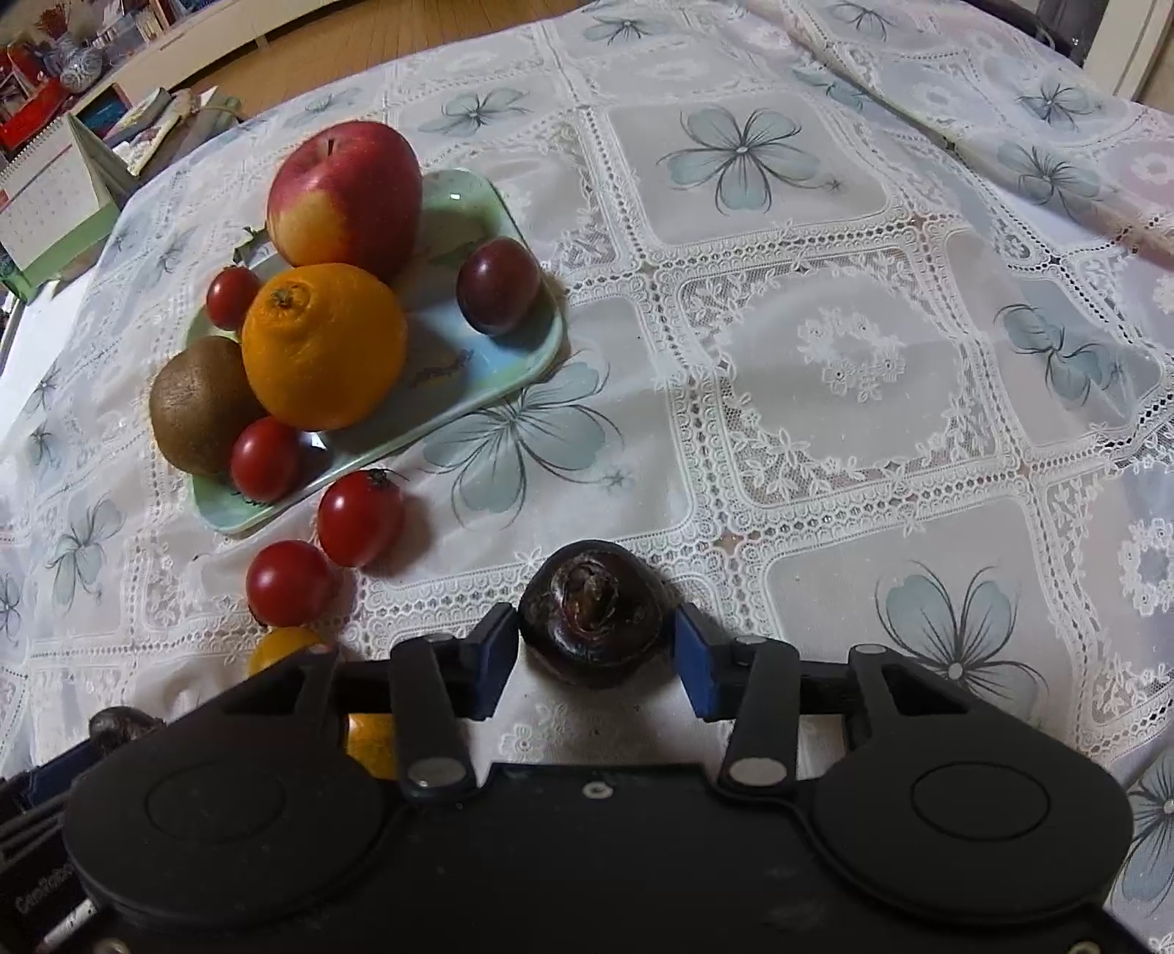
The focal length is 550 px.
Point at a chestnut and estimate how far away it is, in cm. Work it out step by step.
Position in the image: (593, 610)
Opposite edges: (542, 660), (644, 564)
Size in the image = √((644 - 542)² + (660 - 564)²) = 140 px
Physical size ≈ 3.6 cm
Depth = focal length × physical size / size in the image = 550 × 3.6 / 140 = 14.1 cm
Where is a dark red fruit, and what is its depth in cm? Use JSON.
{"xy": [499, 279], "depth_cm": 20.0}
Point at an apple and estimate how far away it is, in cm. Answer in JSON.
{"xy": [348, 194], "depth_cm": 18.0}
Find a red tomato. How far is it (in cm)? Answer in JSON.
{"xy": [360, 511], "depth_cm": 17.6}
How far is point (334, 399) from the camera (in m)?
0.18
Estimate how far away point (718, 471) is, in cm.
18.6
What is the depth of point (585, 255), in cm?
22.6
